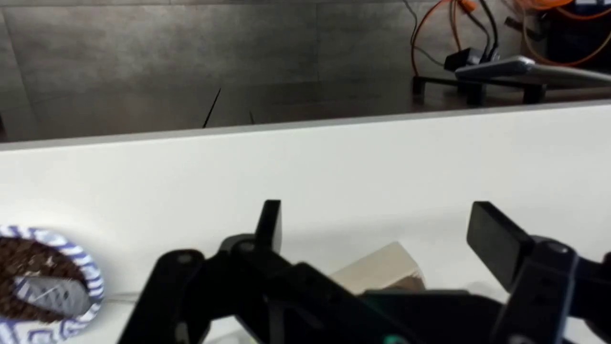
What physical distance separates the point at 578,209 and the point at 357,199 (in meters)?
0.268

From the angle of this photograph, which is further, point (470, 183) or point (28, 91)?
point (28, 91)

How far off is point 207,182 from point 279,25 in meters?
0.989

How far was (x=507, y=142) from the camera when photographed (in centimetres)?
36.0

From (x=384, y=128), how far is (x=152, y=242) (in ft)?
0.807

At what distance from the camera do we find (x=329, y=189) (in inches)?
13.54

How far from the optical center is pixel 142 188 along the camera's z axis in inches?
12.41

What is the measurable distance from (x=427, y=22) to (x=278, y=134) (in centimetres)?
115.3

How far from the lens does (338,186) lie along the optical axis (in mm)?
344

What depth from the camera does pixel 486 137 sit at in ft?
1.162

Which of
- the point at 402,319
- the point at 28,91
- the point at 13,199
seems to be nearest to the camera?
the point at 402,319

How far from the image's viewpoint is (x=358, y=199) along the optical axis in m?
0.352

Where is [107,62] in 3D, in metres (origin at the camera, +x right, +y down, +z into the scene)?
(-0.645, -0.356, 1.123)

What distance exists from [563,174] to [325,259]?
276 millimetres

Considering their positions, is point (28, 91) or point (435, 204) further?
point (28, 91)

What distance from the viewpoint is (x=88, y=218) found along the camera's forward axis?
316mm

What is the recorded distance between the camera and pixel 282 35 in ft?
3.890

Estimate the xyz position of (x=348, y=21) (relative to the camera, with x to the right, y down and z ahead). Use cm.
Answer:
(13.7, -52.3, 120.7)

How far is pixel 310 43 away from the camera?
1.209 metres

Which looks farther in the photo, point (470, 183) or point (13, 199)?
point (470, 183)

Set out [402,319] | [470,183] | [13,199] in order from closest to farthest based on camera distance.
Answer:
[402,319], [13,199], [470,183]

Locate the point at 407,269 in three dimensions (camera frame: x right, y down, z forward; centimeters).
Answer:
(9.9, 9.6, 34.9)

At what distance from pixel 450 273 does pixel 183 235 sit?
0.297 m
